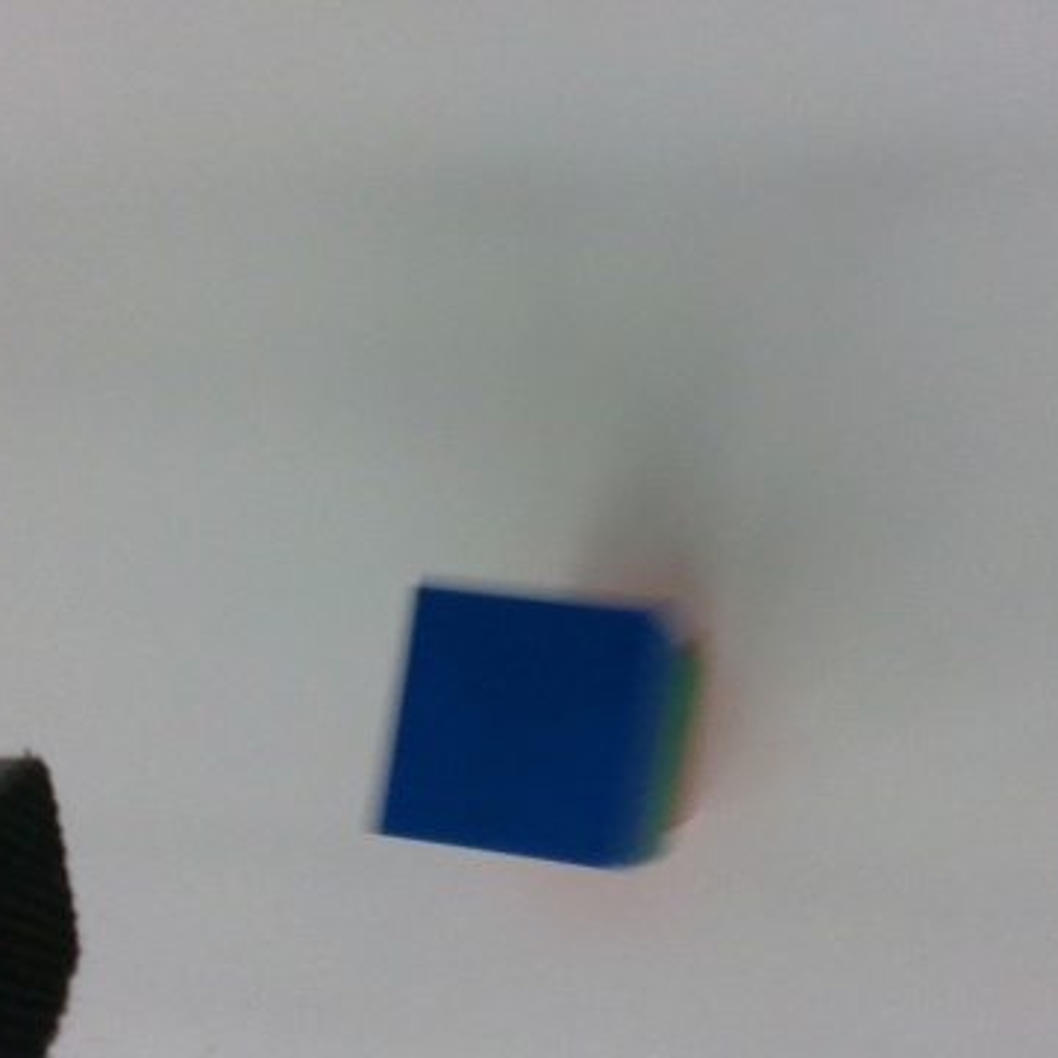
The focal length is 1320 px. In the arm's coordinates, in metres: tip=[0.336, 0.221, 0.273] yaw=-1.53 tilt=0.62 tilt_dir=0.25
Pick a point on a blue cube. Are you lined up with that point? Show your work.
Blue cube: at (545, 695)
Where the gripper would land if lowered vertically: (694, 890)
Gap right in the picture ≈ -0.025 m
Gap up in the picture ≈ 0.039 m
Picture right, in the arm's axes = (cos(yaw), sin(yaw)) = (cos(-1.53), sin(-1.53)) = (0.041, -0.999)
Picture up, in the arm's axes = (-sin(yaw), cos(yaw)) = (0.999, 0.041)
Move = gap right × picture right + gap up × picture up = -0.025 × (0.041, -0.999) + 0.039 × (0.999, 0.041) = (0.038, 0.027) m
Goal = tip + move = (0.336, 0.221) + (0.038, 0.027) = (0.374, 0.248) m
Distance to move = √(0.038² + 0.027²) = 0.047 m
Lined up (within 0.02 m)? 0.047 ≥ 0.02, so no
